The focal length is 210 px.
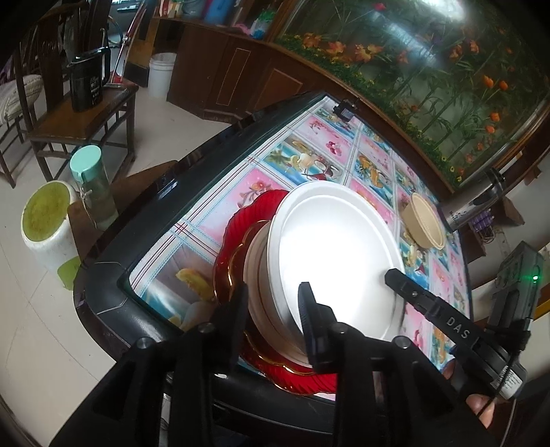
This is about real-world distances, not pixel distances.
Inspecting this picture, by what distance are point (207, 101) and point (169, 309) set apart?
61.79 inches

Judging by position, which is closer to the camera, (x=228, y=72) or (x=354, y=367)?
(x=354, y=367)

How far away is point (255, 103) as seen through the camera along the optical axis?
1.324m

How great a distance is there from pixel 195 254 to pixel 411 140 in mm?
1485

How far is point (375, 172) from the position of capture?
17.82 inches

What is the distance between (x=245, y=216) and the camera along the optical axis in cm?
17.3

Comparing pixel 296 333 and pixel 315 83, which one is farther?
pixel 315 83

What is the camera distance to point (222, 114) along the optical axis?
1.401m

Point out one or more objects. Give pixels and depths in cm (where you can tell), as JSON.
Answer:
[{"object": "white plate", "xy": [337, 261], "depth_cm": 18.7}, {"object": "bottle", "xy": [93, 186], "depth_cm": 25.6}, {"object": "white stool", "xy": [48, 224]}, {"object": "steel thermos", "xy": [474, 206]}, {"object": "black kettle", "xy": [88, 83]}, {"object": "cream plate", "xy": [254, 254], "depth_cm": 14.2}]

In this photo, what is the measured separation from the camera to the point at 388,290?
17.8cm

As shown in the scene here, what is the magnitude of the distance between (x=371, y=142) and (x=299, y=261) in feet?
1.842

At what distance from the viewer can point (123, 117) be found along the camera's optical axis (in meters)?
0.666

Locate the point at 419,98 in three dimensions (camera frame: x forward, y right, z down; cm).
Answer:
(90.4, 94.4, -85.9)

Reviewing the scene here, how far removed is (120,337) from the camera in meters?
0.122

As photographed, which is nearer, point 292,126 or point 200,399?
point 200,399

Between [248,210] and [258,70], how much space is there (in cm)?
142.5

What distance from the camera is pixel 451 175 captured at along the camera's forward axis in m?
1.106

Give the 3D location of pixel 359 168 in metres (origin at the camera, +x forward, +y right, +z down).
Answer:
(0.420, 0.189, -0.140)
